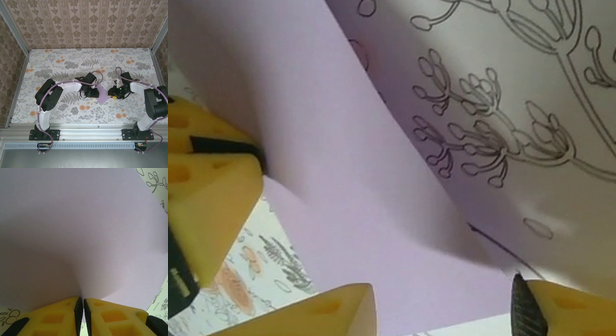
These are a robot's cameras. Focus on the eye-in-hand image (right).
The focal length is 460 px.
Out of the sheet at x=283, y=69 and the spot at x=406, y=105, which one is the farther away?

The sheet at x=283, y=69.

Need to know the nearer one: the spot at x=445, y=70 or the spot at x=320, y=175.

The spot at x=445, y=70.

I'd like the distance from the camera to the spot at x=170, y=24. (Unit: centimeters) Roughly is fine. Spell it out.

Seventeen centimetres.

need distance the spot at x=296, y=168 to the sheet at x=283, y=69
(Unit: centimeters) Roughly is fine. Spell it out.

Three centimetres.

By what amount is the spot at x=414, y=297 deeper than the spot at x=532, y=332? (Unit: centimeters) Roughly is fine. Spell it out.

Six centimetres.

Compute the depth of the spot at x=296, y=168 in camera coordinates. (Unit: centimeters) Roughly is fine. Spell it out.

Fifteen centimetres.

